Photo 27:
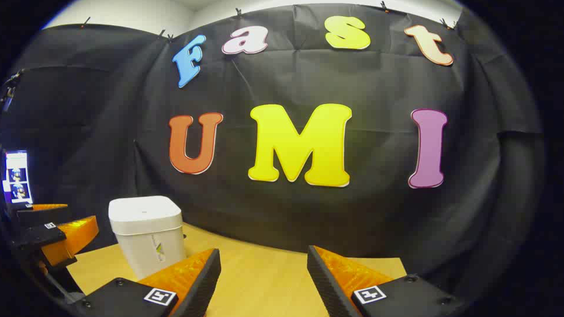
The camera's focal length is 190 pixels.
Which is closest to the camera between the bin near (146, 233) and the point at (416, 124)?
the bin near (146, 233)
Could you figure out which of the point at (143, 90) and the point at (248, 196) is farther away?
the point at (143, 90)
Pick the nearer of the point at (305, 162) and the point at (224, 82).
the point at (305, 162)
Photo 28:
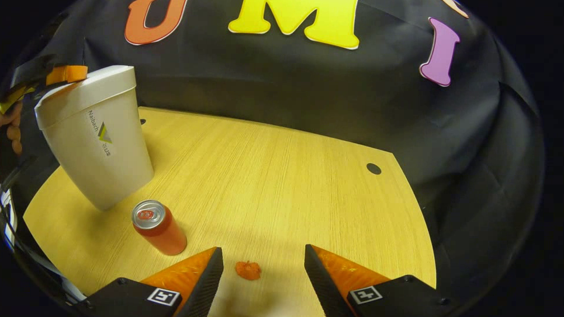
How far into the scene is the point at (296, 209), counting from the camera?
369 mm
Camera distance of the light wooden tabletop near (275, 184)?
418 mm
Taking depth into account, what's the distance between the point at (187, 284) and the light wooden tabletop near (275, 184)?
346 mm
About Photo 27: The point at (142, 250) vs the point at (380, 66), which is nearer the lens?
the point at (142, 250)
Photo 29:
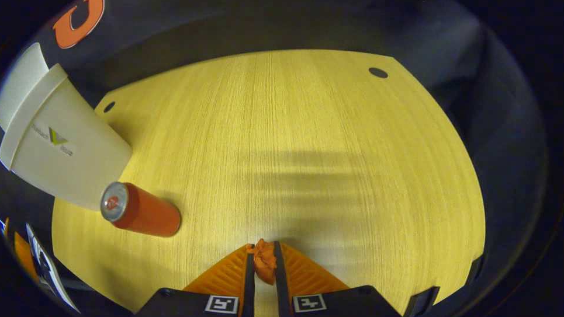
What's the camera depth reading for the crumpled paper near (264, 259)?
114 mm
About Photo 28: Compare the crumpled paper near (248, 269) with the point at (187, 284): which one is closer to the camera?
the point at (187, 284)
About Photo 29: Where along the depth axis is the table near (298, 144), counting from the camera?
297 mm
